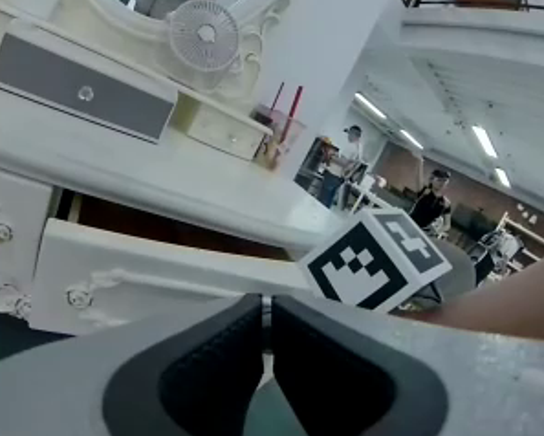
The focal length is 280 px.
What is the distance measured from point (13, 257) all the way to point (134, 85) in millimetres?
256

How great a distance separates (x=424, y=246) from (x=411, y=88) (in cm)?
463.5

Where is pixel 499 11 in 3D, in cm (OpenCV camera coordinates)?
(223.6, -185.4, 173.8)

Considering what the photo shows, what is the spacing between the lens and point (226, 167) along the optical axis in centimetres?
48.8

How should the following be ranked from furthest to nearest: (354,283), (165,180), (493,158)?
1. (493,158)
2. (165,180)
3. (354,283)

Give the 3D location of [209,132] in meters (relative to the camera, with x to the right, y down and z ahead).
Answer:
(-0.133, -0.178, 0.554)

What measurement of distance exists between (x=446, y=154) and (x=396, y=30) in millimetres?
3021

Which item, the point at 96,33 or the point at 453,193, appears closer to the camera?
the point at 96,33

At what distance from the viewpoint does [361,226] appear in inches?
7.26

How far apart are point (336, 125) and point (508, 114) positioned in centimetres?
271.0

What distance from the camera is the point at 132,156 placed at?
30.2 centimetres

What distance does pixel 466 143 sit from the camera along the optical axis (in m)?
4.257

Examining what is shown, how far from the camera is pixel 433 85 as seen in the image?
342.3 cm

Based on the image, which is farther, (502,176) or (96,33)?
(502,176)

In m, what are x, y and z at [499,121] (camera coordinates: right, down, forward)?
(3.505, -1.317, 3.368)

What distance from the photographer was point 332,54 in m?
0.747

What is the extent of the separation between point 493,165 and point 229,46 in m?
5.746

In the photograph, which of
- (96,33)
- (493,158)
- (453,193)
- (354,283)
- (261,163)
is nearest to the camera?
(354,283)

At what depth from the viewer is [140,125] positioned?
0.351 metres

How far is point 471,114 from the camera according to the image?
11.849ft

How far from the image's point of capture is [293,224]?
1.285 ft

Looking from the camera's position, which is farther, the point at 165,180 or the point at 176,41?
the point at 176,41

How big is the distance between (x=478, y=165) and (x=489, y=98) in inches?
73.93
